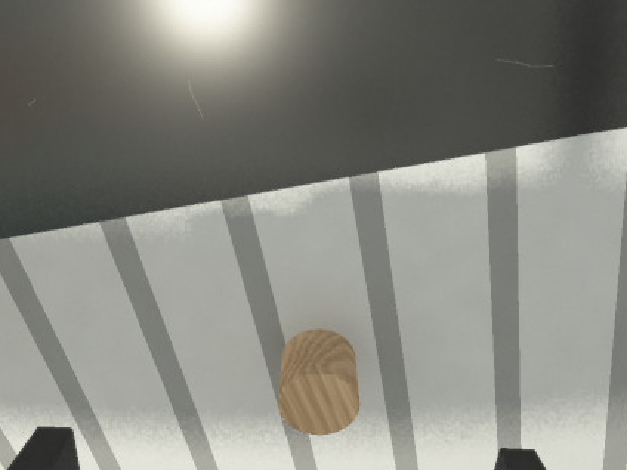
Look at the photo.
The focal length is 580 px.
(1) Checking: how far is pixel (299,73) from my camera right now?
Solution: about 24.0cm
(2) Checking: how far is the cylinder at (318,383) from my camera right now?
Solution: about 26.2cm
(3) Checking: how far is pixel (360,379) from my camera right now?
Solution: about 30.6cm
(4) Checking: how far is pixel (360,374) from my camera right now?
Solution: about 30.5cm
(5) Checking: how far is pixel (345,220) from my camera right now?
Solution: about 26.7cm
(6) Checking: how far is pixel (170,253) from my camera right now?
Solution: about 27.4cm
